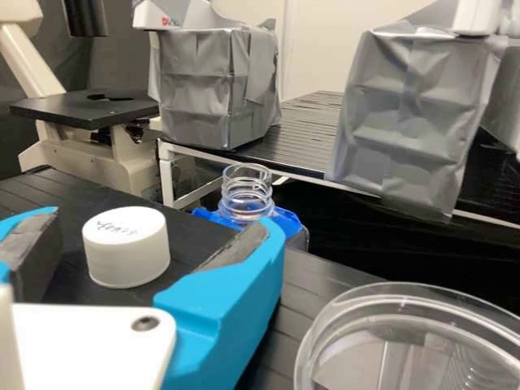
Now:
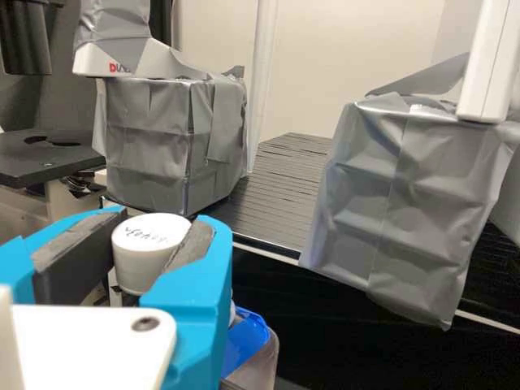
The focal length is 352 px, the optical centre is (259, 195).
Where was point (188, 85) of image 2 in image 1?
[229, 31]
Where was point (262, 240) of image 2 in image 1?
[293, 165]
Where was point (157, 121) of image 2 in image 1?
[203, 66]
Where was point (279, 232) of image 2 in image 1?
[308, 161]
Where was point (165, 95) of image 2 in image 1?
[209, 42]
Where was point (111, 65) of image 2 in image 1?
[163, 19]
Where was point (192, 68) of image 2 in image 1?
[231, 20]
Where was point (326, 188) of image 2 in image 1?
[346, 108]
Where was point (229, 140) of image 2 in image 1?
[264, 85]
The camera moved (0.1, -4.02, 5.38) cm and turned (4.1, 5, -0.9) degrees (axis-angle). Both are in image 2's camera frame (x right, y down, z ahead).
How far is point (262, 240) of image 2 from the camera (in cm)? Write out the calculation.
Same point in image 1: (293, 165)
Lens distortion: small
Corrected for the turn = (293, 165) rotated by (-4.1, -5, 0.9) degrees = (262, 191)
Parallax in y = 191 − 240 = -49 px
Pixels from centre = 191 − 195 = -4 px
Depth = (focal length × move down − pixels from centre × move ahead) ÷ parallax = (352 × (-4.02) − (-4) × 5.38) ÷ (-49) = (-1415.04 − (-21.52)) ÷ (-49) = -1393.52 ÷ (-49) = 28.4 cm
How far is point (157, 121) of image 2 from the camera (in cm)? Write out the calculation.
Same point in image 1: (203, 66)
Lens distortion: small
Corrected for the turn = (203, 66) rotated by (-4.1, -5, 0.9) degrees = (175, 91)
Parallax in y = 91 − 121 = -30 px
Pixels from centre = 91 − 195 = -104 px
Depth = (focal length × move down − pixels from centre × move ahead) ÷ parallax = (352 × (-4.02) − (-104) × 5.38) ÷ (-30) = (-1415.04 − (-559.52)) ÷ (-30) = -855.52 ÷ (-30) = 28.5 cm
